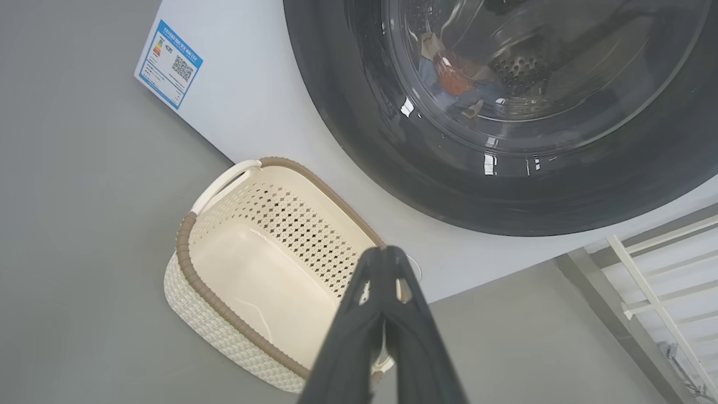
Query: Between the spot at x=63, y=249 and the spot at x=691, y=119, which is nearer the lens?
Result: The spot at x=691, y=119.
Query: Compare the depth of the spot at x=267, y=18 and the spot at x=217, y=306. Which is farther?
Result: The spot at x=267, y=18.
Query: Tell me if the spot at x=172, y=194 is farther away than the spot at x=634, y=162. Reply YES or NO.
Result: YES.
